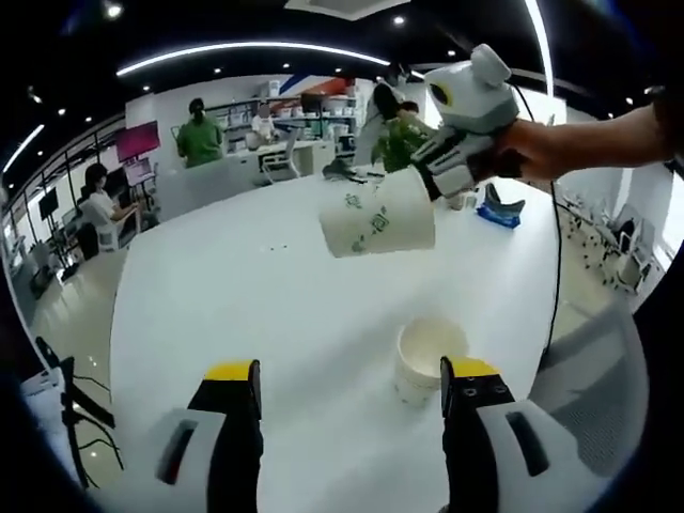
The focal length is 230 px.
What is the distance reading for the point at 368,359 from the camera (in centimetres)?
30.1

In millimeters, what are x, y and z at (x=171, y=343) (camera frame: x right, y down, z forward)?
(-318, 156, 294)

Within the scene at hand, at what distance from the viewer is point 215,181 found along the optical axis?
35.51 inches

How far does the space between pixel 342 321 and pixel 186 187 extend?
37.36 inches

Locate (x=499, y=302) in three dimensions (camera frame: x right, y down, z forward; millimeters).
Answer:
(306, 93, 376)

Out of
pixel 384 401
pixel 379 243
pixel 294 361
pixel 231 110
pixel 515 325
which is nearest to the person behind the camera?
pixel 379 243

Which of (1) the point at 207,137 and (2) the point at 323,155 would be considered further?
(2) the point at 323,155

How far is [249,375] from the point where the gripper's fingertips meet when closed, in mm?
57

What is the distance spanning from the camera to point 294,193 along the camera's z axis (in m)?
0.918

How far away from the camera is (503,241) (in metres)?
0.578

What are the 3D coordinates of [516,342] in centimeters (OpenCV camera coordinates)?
(29.5, 14.9, 29.3)

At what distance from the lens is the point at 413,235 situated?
0.558ft

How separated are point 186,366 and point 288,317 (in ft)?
0.660

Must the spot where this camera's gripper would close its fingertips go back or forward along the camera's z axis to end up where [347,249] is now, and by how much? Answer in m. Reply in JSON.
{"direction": "forward", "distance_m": 0.060}

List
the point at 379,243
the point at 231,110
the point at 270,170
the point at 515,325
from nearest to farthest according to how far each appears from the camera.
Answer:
the point at 379,243 → the point at 515,325 → the point at 270,170 → the point at 231,110

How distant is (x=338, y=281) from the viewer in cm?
44.6

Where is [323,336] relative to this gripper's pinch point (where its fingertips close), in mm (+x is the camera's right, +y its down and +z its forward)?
(-36, 73, 213)

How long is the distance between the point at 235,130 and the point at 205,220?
436.8 centimetres

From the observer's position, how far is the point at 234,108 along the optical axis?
3570mm

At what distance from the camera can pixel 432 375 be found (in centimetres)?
16.7

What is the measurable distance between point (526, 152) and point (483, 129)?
57mm

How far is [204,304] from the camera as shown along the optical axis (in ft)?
1.254

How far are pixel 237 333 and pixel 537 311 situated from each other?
582 mm

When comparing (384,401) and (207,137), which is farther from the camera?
(207,137)

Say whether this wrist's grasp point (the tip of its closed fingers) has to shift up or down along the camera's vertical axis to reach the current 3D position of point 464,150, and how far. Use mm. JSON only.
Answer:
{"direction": "up", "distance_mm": 145}

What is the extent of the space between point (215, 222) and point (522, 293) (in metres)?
0.942

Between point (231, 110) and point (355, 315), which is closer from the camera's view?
point (355, 315)
